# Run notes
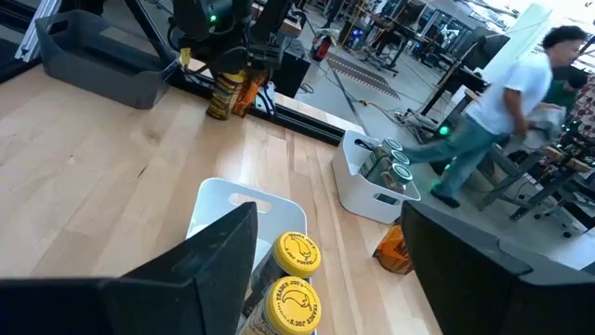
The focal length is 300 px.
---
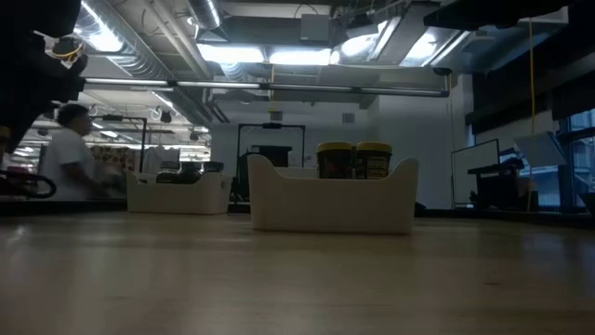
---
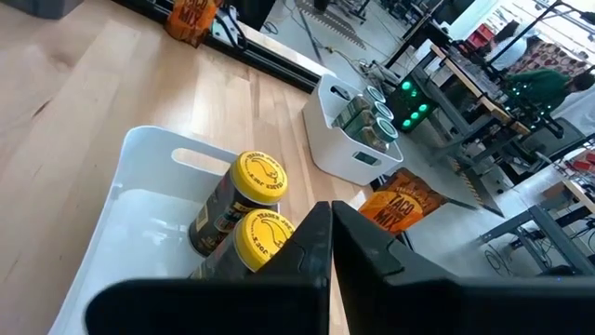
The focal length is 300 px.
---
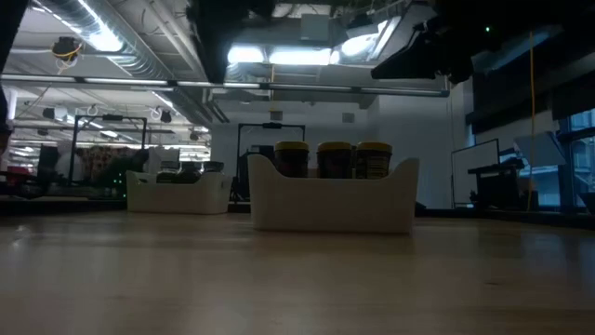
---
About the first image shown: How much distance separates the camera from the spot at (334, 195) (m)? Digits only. 0.61
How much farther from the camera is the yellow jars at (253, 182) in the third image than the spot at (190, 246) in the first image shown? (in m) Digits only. 0.17
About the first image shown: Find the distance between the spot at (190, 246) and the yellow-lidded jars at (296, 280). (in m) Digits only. 0.21
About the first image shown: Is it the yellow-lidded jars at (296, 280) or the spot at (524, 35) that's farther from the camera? spot at (524, 35)
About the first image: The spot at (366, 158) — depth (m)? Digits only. 0.72
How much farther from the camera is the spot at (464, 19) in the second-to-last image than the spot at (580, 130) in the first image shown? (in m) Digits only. 0.51
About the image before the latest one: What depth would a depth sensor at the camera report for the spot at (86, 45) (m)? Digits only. 0.39
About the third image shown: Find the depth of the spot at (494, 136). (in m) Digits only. 3.43
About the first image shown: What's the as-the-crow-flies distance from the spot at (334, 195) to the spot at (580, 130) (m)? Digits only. 3.60
